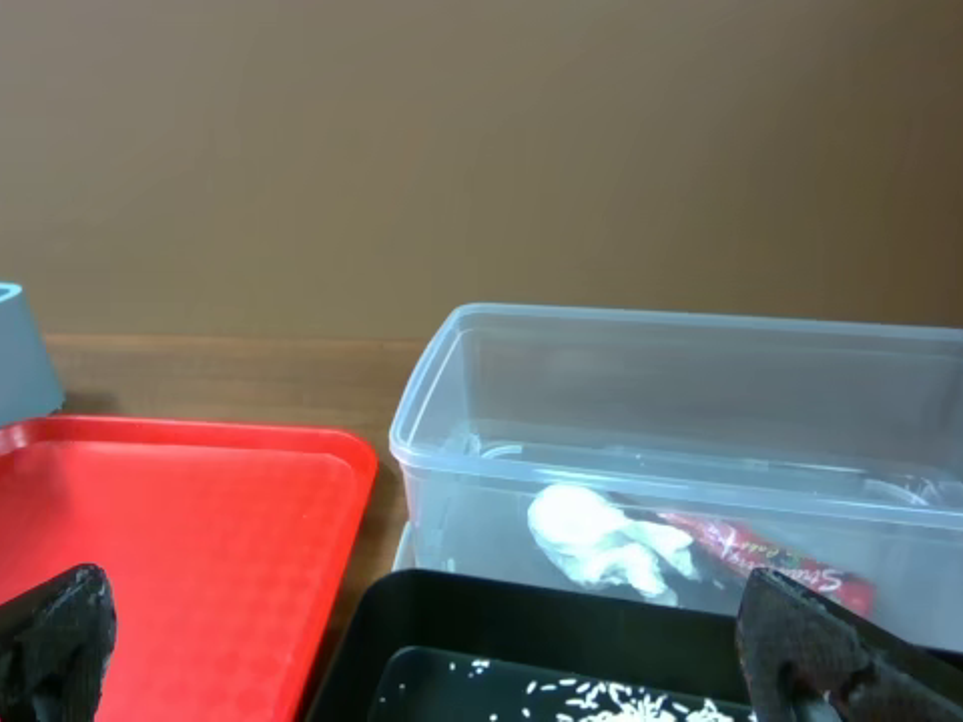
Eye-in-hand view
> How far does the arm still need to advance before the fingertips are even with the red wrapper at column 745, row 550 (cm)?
14 centimetres or so.
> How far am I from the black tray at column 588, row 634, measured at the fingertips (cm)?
The gap is 22 centimetres.
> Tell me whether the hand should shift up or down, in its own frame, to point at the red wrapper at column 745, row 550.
The gripper should go down.
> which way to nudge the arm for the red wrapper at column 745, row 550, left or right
Right.
